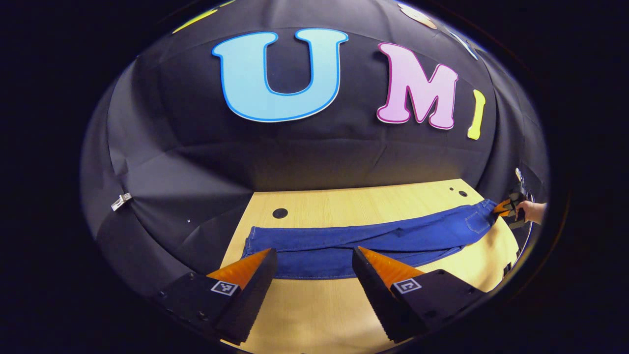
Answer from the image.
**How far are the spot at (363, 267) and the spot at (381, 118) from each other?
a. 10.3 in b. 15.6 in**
b

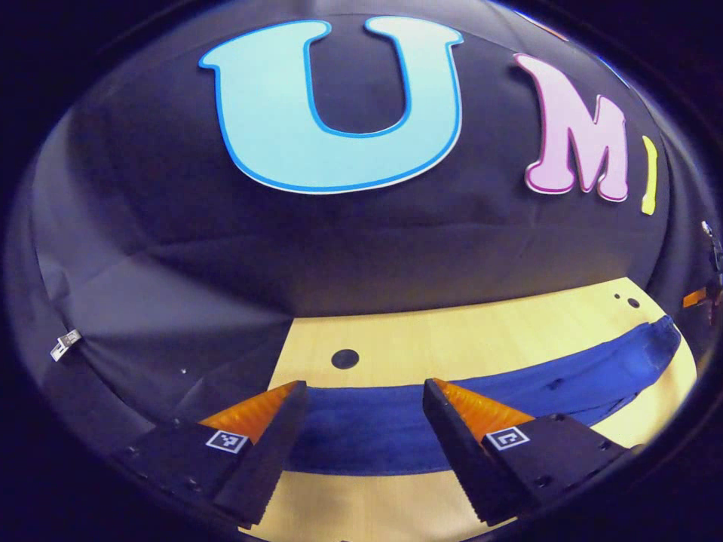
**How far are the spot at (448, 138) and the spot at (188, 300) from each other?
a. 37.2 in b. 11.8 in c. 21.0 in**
c

